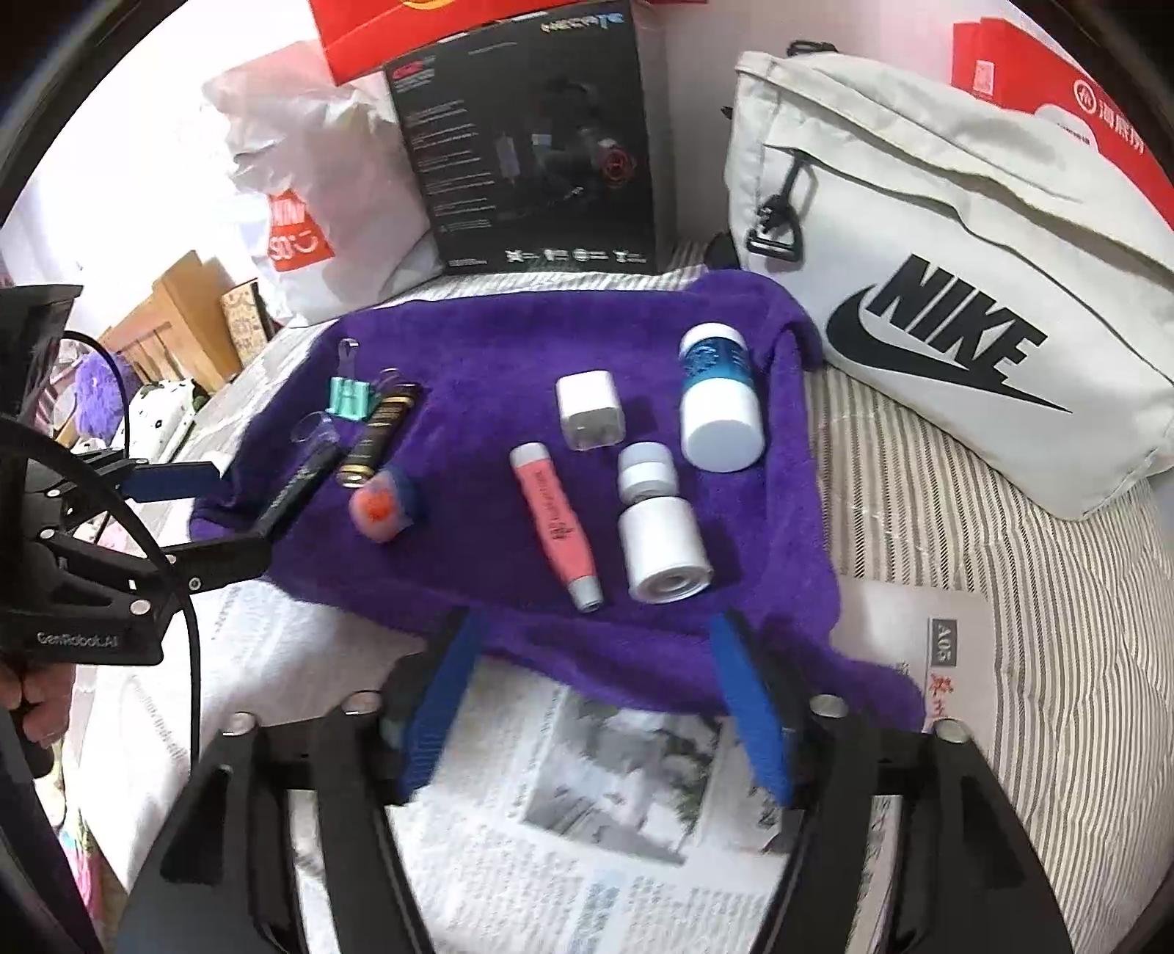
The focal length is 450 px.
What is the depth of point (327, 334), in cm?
29.6
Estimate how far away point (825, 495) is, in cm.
19.6
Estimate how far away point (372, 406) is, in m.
0.27
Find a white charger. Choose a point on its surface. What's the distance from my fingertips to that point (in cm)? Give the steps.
Where the fingertips would meet: at (600, 623), depth ≈ 12.9 cm
White charger: at (588, 402), depth ≈ 20.9 cm
Forward = object depth - fingertip depth = 20.9 - 12.9 = 8.0 cm
Right of the fingertips ≈ -0.5 cm
Down from the fingertips ≈ -8.2 cm
Total distance = sqrt(forward^2 + right^2 + down^2) = sqrt(8.0^2 + (-0.5)^2 + (-8.2)^2) = 11.5 cm
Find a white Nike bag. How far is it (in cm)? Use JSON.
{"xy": [902, 243], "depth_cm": 15.8}
